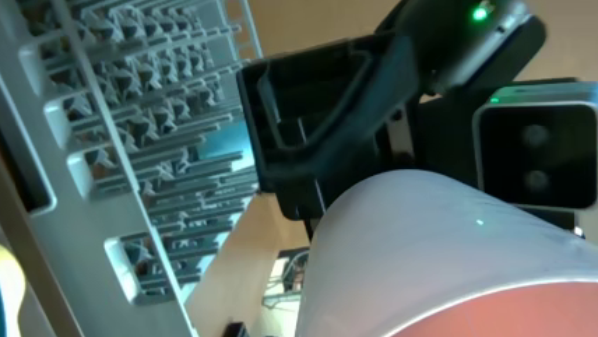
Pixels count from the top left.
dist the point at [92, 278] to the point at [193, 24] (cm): 45.6
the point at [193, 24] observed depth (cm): 69.5
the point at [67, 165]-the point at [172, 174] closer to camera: point at [67, 165]
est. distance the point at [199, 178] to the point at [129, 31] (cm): 18.9
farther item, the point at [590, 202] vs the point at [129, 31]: point at [129, 31]
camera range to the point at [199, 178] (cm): 54.6
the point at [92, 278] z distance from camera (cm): 35.6
